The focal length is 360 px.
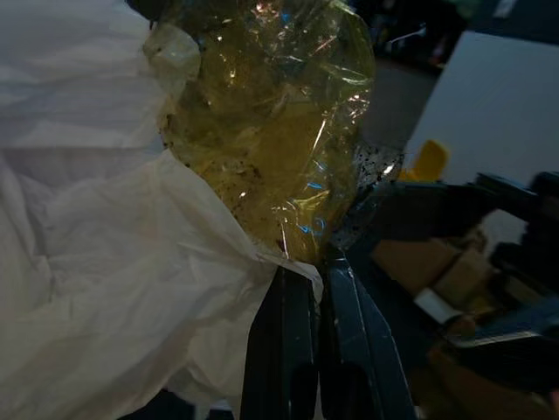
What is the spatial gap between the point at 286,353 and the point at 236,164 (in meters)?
0.053

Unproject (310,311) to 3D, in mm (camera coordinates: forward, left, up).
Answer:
(76, -5, -22)

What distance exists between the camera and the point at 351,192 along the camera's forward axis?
9.9 centimetres

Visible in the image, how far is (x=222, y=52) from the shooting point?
0.105 meters

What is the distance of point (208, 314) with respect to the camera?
107mm

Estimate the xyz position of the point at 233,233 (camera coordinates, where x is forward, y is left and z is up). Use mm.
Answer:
(95, 14, -7)

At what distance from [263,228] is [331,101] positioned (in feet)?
0.139

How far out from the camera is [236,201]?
0.097 metres

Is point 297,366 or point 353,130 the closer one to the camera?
point 297,366

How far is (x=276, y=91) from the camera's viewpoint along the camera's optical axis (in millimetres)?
102

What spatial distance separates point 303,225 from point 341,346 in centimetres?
3.2

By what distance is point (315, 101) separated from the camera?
4.06 inches

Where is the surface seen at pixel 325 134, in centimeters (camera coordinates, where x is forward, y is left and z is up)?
(10.1, -1.1, 2.1)

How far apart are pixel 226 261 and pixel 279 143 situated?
0.120 ft

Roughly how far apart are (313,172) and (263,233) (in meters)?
0.021

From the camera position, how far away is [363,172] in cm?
10.9

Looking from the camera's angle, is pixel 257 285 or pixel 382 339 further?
pixel 257 285

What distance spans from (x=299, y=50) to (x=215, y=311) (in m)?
0.080

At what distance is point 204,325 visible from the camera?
0.107 m

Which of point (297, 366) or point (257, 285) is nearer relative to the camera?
point (297, 366)

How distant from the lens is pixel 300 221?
0.090 metres
